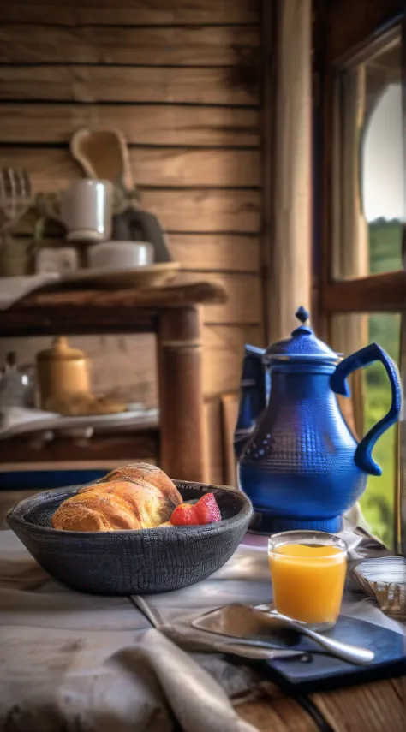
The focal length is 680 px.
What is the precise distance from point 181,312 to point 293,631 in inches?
50.7

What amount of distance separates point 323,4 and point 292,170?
0.53 meters

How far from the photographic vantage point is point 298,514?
833mm

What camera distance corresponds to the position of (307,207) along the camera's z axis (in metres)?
2.21

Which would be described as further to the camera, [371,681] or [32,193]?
[32,193]

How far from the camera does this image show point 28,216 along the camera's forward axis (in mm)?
2334

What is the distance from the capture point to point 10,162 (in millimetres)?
2332

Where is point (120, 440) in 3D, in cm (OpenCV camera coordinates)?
(-22, 20, 182)

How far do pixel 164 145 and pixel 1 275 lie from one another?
0.72 metres

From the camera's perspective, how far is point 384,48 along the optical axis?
191cm

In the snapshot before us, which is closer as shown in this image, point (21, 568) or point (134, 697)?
point (134, 697)

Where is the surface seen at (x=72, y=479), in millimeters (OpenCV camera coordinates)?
(-315, 272, 1641)

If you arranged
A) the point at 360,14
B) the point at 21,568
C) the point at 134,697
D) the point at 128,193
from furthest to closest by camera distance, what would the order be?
the point at 128,193 > the point at 360,14 > the point at 21,568 > the point at 134,697

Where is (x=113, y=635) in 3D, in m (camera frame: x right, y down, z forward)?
(-0.07, 0.22, 0.57)

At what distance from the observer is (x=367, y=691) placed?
49 centimetres

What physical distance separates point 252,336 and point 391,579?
180cm

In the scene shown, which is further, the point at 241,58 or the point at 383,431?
the point at 241,58

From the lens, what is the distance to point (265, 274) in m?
2.39

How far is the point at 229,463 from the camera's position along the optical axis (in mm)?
2367

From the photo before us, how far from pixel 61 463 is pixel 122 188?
0.95 meters

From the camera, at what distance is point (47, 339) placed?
7.87 feet

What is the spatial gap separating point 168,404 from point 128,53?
1321mm

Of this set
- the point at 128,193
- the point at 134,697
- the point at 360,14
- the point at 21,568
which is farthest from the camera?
the point at 128,193
